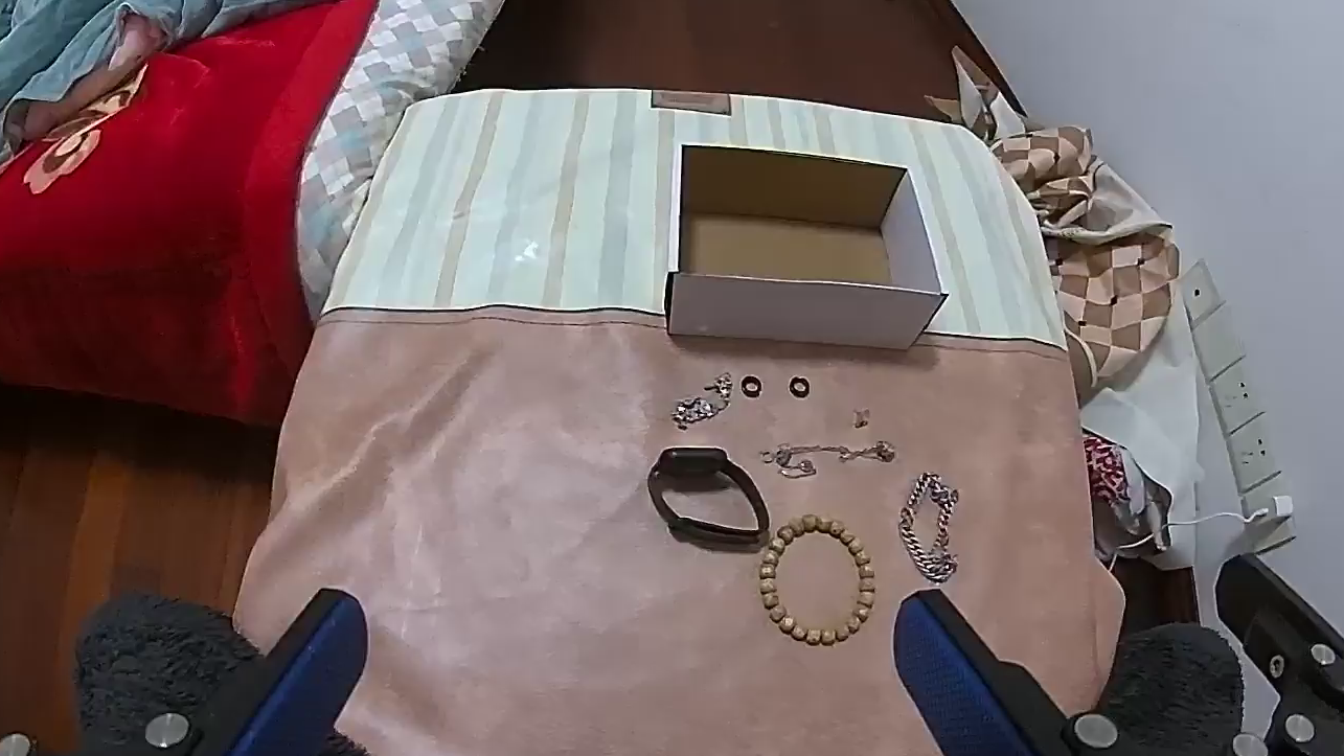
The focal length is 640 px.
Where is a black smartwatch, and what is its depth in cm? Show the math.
Position in the image: (683, 468)
Opposite edges: (650, 494), (763, 499)
Apparent size = √((763 - 650)² + (499 - 494)²) = 113 px
Real size ≈ 6.7 cm
Depth = focal length · real size / apparent size = 640 · 6.7 / 113 = 37.9 cm
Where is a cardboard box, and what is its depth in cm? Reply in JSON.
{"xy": [788, 246], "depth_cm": 46.4}
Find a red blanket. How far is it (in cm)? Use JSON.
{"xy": [126, 255], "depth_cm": 47.0}
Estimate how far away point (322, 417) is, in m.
0.403
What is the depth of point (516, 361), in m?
0.422
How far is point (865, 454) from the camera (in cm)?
39.2
